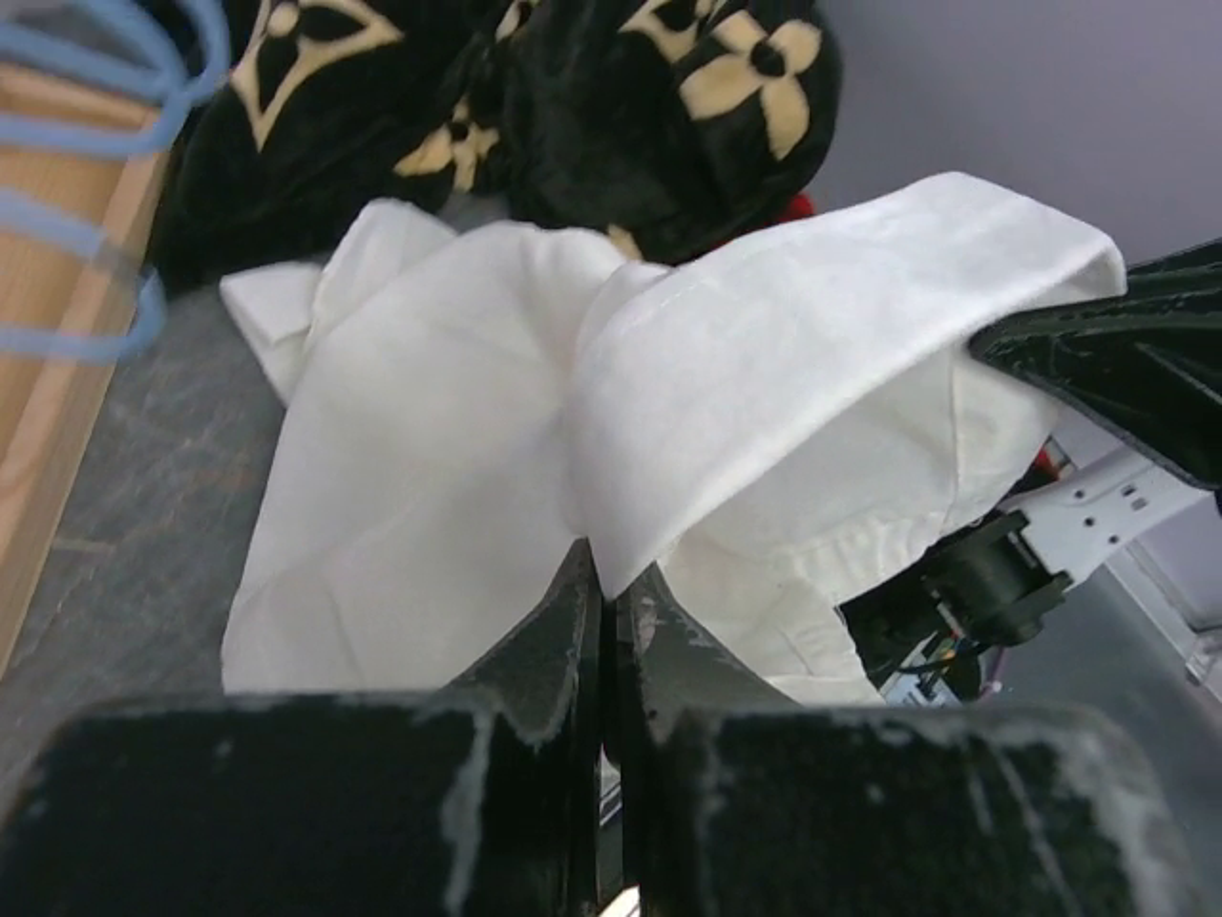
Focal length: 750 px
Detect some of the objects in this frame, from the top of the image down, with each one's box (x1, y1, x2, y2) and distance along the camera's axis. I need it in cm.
1. black floral fabric: [151, 0, 842, 290]; 56.9 cm
2. wooden box: [0, 65, 166, 672]; 39.8 cm

